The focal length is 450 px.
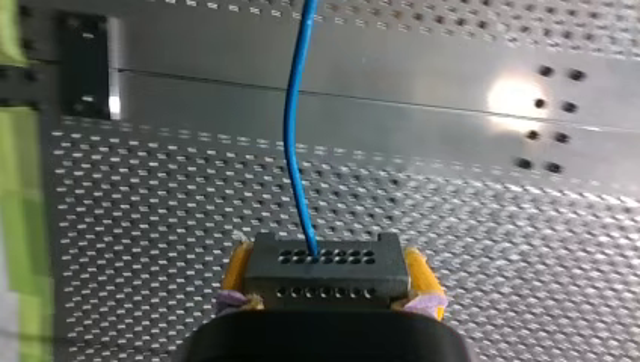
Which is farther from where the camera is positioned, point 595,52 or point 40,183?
point 40,183

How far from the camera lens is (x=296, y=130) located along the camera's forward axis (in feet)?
1.51

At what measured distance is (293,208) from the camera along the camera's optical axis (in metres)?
0.49

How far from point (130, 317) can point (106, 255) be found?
0.263ft

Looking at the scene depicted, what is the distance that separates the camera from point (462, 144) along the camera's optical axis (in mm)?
457

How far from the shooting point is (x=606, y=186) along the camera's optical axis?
1.518 feet

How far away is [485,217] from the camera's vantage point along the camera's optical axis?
1.568 ft

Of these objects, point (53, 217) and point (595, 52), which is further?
point (53, 217)

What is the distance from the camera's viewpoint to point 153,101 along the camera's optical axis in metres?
0.46

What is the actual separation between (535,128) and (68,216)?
0.50m

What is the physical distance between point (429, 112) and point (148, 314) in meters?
0.39

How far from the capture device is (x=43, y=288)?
20.65 inches

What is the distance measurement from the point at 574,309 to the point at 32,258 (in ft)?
1.99

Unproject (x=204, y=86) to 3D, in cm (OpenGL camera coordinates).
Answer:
(-11.6, 10.6, -45.1)

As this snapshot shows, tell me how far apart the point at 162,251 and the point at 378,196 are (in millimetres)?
245

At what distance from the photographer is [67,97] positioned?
0.46 m

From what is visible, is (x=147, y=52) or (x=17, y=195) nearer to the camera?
(x=147, y=52)

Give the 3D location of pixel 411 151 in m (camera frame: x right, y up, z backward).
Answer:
(0.091, 0.043, -0.461)

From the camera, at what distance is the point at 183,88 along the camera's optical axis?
45.2 centimetres

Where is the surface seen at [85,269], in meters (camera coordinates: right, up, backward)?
(-0.266, -0.085, -0.514)

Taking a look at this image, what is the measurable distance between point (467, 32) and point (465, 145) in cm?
10.7
